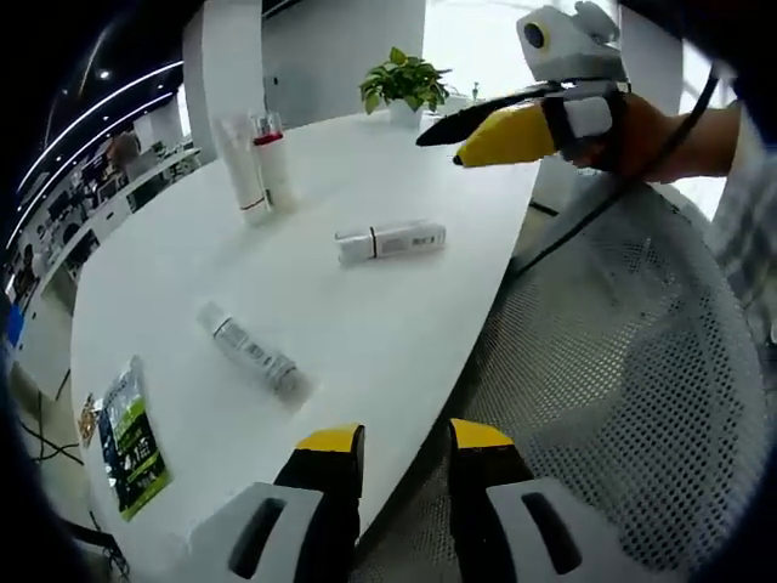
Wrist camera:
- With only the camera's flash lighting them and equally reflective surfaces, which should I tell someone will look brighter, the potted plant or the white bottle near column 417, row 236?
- The white bottle
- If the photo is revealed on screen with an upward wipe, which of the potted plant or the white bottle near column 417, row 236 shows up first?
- The white bottle
